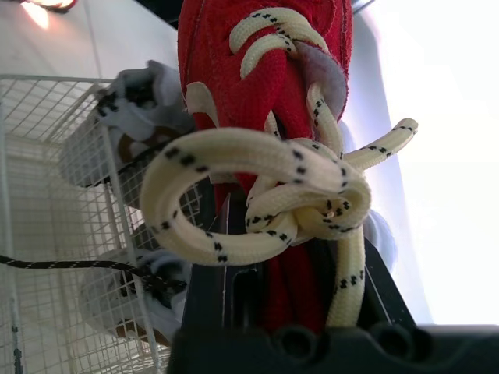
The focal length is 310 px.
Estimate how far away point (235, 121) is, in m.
0.07
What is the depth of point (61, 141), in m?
0.36
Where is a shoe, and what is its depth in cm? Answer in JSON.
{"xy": [141, 112], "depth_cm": 24.7}
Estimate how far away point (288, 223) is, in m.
0.06
